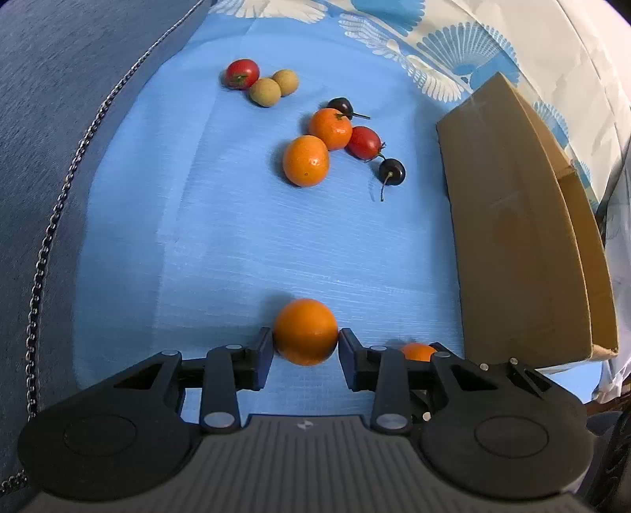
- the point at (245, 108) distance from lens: 228 mm
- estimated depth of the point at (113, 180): 165 mm
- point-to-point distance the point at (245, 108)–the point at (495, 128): 275 mm
